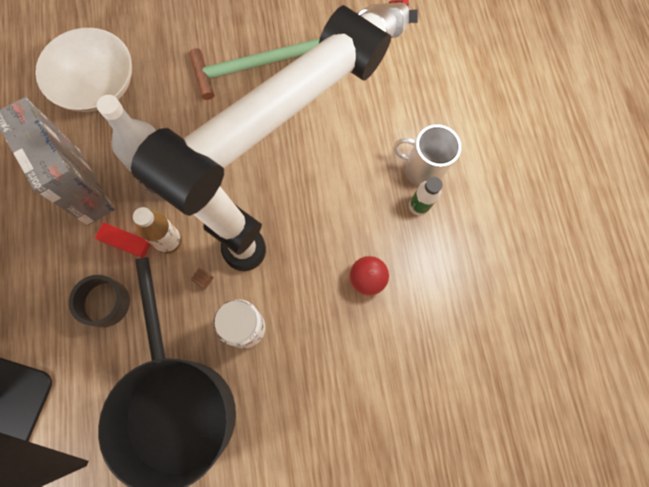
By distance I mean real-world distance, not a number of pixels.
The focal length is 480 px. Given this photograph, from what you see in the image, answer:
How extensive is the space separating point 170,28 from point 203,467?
90.1cm

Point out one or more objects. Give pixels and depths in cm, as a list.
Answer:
- bowl [83, 68]: 101.9 cm
- cube [202, 278]: 89.6 cm
- bottle [156, 230]: 81.8 cm
- box [53, 162]: 76.3 cm

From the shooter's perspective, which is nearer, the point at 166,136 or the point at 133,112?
the point at 166,136

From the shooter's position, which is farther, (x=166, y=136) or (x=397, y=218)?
(x=397, y=218)

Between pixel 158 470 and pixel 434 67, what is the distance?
0.97m

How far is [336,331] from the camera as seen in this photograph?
2.985ft

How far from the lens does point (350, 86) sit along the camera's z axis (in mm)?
1043

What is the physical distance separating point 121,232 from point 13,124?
25.0cm

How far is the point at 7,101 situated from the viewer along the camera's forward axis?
99.9 centimetres

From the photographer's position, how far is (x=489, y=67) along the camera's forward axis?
107.0cm

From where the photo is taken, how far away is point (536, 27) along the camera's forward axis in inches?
43.42

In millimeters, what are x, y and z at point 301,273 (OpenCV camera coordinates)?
(-45, 58, 935)

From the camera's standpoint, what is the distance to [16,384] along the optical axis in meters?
0.85

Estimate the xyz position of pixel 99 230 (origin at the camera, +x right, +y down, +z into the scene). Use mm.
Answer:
(-430, -24, 916)

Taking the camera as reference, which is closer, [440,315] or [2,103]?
[440,315]

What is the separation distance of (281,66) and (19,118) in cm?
51.6

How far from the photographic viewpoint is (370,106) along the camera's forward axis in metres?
1.03

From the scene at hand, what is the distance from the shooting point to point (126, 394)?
821 mm
